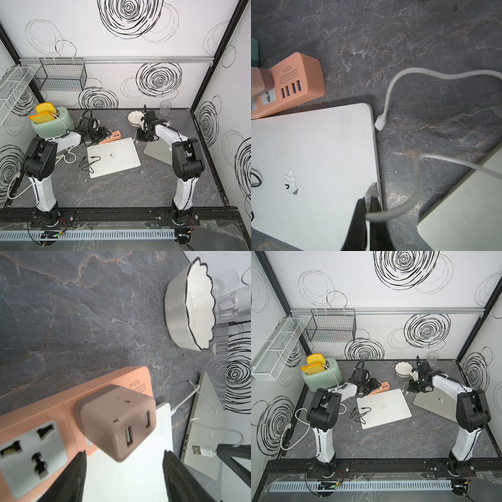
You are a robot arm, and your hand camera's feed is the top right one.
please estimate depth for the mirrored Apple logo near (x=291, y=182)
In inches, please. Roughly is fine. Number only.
9
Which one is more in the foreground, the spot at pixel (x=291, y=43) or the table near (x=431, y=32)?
table near (x=431, y=32)
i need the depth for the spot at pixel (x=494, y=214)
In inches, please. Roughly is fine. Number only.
5
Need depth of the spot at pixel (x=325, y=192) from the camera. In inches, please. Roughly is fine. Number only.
8
